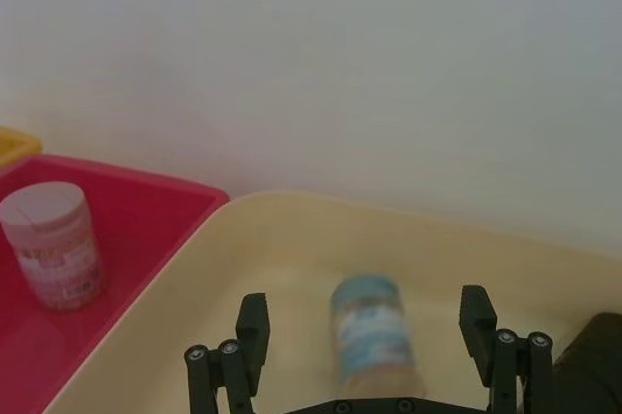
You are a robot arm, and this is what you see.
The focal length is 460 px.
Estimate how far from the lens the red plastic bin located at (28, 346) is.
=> 301 mm
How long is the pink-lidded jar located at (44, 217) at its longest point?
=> 89 mm
